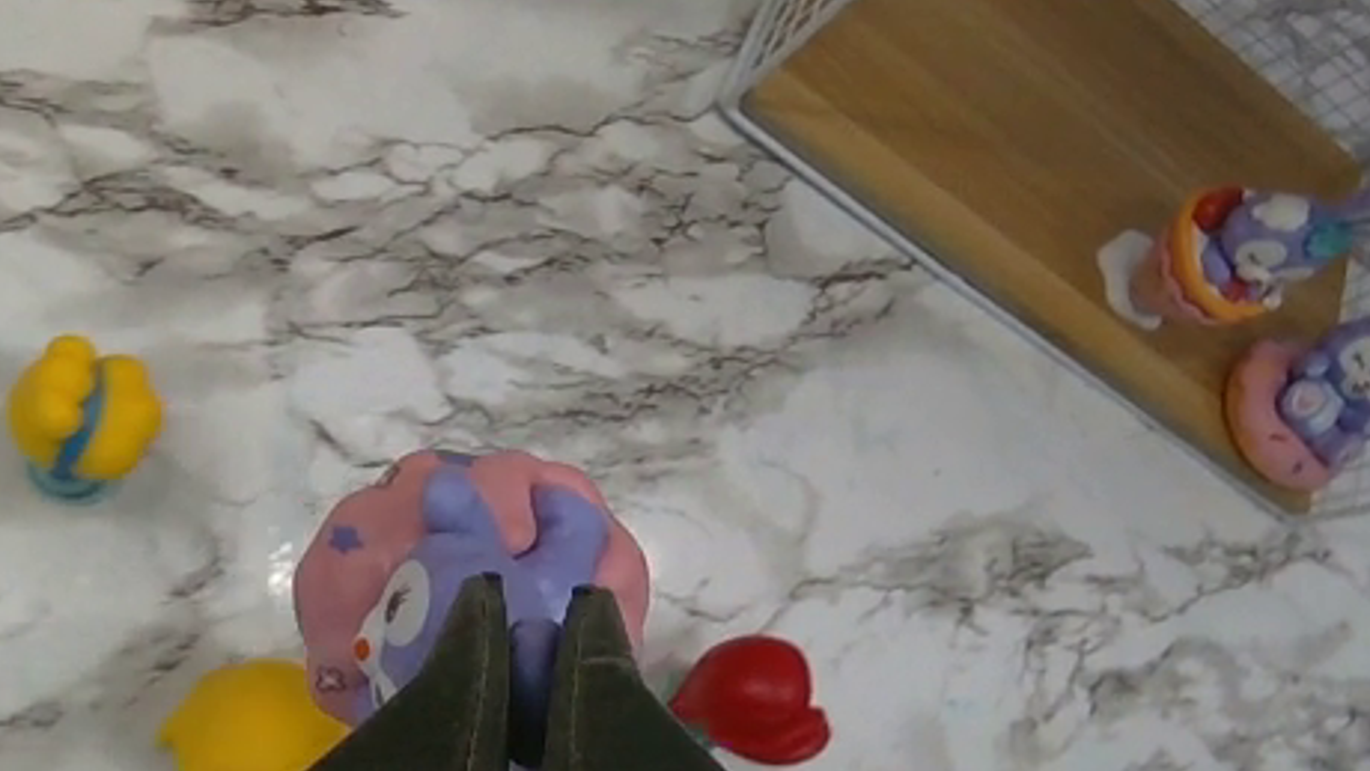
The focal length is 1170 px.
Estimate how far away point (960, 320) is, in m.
0.429
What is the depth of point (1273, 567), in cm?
47.6
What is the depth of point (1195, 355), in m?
0.461
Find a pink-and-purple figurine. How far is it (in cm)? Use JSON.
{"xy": [1300, 403], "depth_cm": 43.7}
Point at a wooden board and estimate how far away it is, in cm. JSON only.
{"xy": [1017, 99], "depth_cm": 44.9}
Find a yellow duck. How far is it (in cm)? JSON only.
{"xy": [84, 409], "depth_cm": 24.9}
